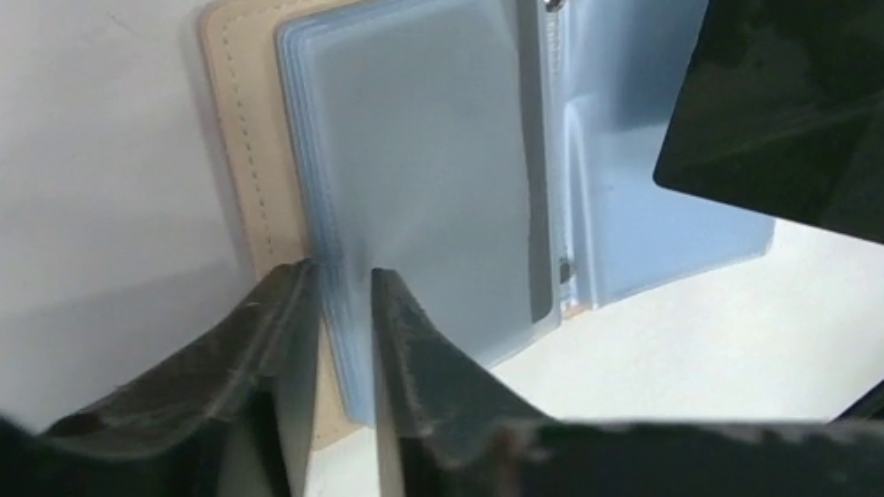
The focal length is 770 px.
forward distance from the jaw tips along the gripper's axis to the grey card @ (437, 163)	3.1 centimeters
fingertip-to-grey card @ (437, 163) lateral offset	Right: 2.0 centimeters
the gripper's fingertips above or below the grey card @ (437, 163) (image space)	Below
